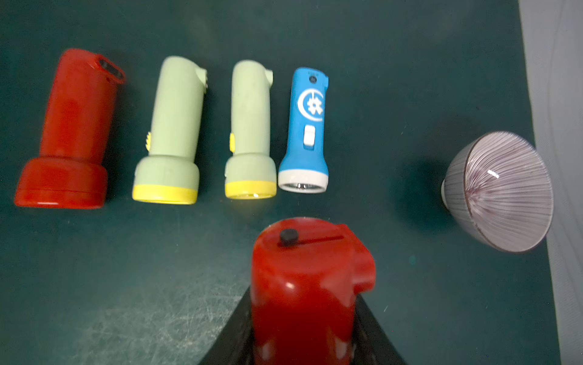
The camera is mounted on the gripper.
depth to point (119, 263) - 18 cm
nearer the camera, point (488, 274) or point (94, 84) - Point (94, 84)
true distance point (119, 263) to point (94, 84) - 14 cm
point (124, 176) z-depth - 19 cm
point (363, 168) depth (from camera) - 24 cm
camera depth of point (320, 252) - 7 cm
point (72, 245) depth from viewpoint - 18 cm
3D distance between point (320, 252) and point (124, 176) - 22 cm
